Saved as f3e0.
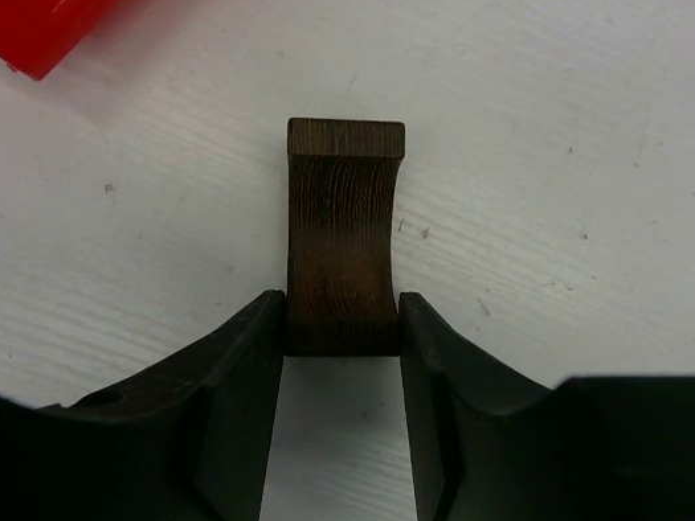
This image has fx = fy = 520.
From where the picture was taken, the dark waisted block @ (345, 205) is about 14.2 centimetres away.
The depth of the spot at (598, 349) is 16.8 centimetres.
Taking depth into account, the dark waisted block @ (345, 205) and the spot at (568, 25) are 9.8 centimetres apart.
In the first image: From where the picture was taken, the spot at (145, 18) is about 15.2 centimetres away.
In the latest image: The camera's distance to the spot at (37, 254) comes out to 15.1 centimetres.
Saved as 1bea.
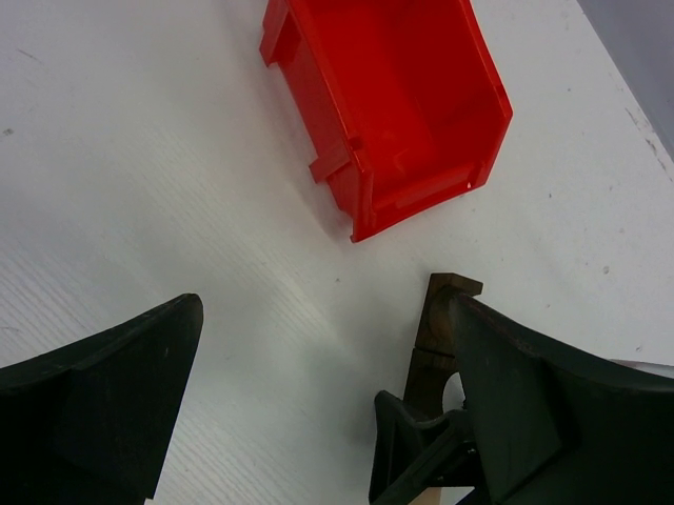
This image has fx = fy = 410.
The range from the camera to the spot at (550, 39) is 39.4 centimetres.
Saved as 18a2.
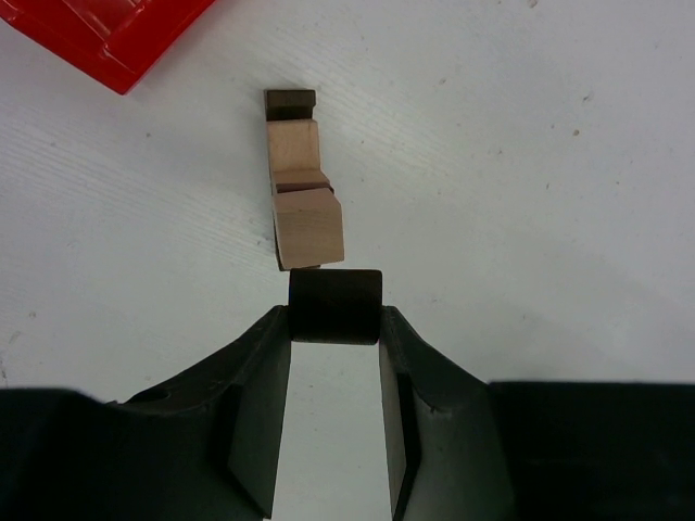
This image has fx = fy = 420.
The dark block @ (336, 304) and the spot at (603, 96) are 32.9 centimetres apart.
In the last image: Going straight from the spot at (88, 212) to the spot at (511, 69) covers 32.0 centimetres.
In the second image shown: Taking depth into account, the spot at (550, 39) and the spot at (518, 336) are 40.6 centimetres apart.
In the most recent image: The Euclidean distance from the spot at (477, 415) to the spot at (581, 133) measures 38.6 centimetres.
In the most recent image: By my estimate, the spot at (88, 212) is 28.1 centimetres from the camera.
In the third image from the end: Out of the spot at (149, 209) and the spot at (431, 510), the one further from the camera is the spot at (149, 209).
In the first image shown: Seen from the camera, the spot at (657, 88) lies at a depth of 16.7 centimetres.
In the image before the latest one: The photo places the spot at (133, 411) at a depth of 10.3 centimetres.
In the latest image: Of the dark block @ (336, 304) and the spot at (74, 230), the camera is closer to the dark block @ (336, 304).
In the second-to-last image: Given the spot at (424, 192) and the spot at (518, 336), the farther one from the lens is the spot at (424, 192).
